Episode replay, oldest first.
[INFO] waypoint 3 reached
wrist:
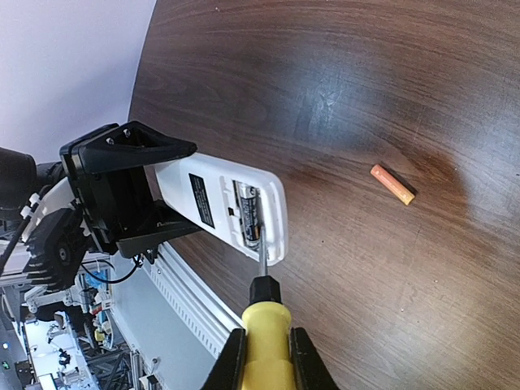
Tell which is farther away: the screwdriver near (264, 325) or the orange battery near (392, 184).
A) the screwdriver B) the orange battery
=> B)
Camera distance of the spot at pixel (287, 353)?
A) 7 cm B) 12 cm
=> A)
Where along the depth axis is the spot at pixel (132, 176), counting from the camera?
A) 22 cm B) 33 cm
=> A)
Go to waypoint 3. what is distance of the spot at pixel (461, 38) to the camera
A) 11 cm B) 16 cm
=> B)
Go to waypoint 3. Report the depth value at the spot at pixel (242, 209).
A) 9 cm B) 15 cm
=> B)
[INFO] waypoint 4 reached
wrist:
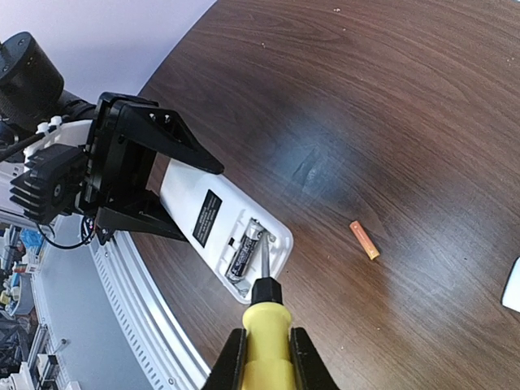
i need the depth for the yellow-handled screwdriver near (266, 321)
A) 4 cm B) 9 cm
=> B)
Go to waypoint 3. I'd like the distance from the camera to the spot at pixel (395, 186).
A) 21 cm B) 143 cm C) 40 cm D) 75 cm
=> A)
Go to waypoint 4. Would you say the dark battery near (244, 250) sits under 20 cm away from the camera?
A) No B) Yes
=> B)
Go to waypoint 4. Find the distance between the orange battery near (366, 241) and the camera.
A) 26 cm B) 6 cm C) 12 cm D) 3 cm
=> A)
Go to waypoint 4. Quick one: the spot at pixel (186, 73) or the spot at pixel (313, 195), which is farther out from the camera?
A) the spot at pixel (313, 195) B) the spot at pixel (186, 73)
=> B)
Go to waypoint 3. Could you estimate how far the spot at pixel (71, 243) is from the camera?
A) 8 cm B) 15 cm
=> B)
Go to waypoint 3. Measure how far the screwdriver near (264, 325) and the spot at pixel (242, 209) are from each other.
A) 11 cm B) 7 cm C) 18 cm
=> B)
